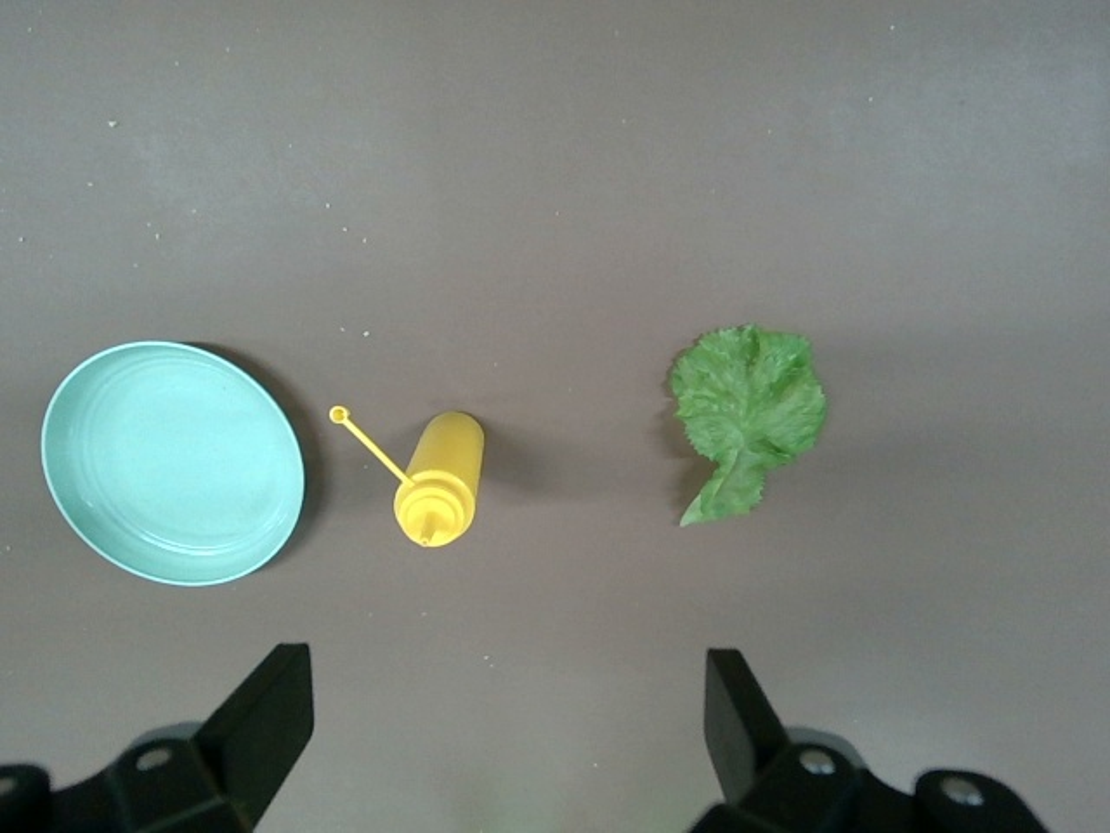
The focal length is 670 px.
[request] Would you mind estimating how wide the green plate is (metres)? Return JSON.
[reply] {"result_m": 0.198}
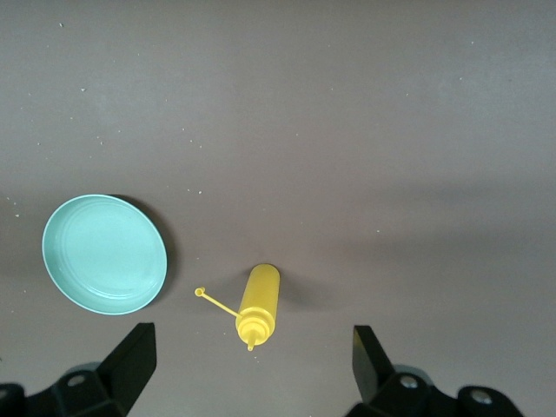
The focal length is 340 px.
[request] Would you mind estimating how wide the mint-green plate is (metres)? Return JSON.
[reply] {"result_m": 0.195}
